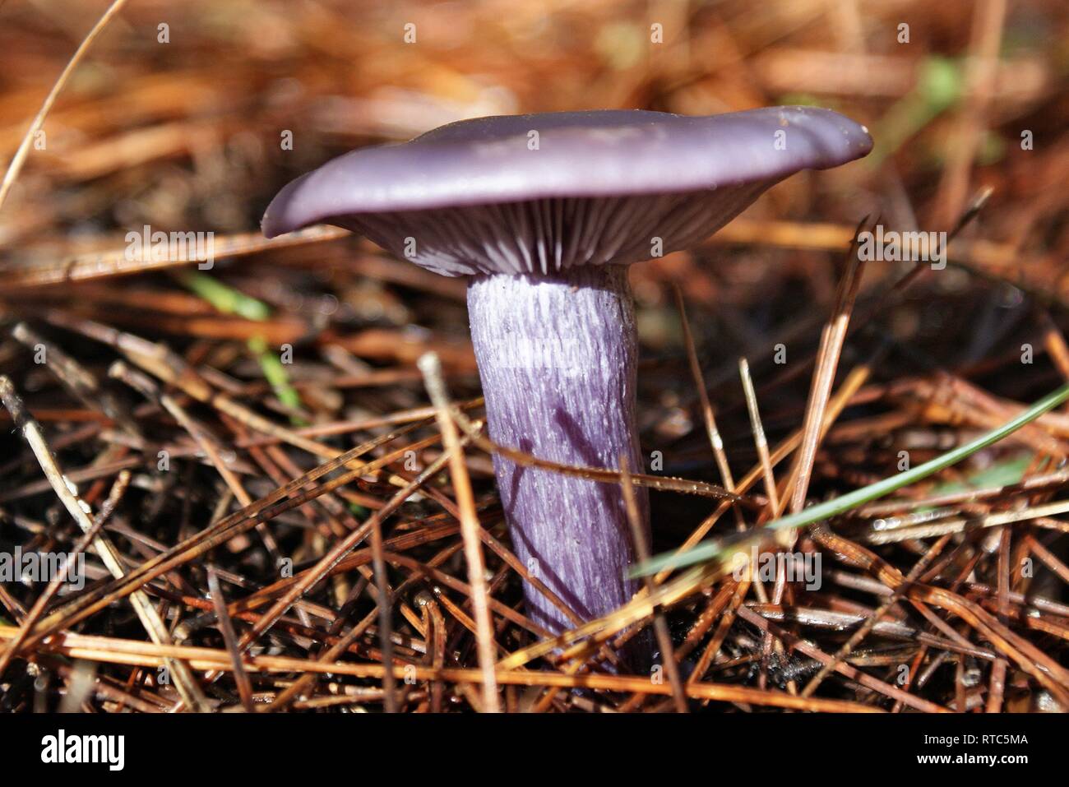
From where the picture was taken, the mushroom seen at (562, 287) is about 12.8 centimeters away.
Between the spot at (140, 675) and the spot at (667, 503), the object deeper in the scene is the spot at (667, 503).
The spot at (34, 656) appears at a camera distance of 12.6 centimeters.
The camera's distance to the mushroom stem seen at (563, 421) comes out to 13.2 centimeters.
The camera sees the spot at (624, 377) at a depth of 13.4 centimeters.
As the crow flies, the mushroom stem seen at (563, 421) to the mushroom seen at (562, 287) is 1.5 centimeters.
